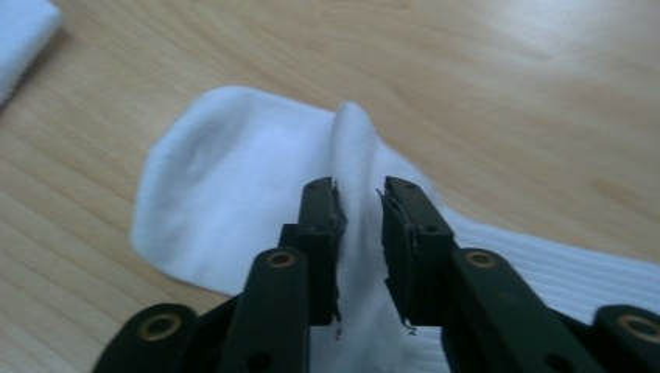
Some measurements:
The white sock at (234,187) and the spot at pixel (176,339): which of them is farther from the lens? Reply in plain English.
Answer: The white sock at (234,187), I'd say.
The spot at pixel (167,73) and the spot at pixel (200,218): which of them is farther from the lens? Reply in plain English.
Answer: The spot at pixel (167,73), I'd say.
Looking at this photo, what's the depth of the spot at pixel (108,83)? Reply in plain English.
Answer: Maybe 0.160 m.
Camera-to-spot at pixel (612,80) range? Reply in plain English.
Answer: I'd say 0.155 m.
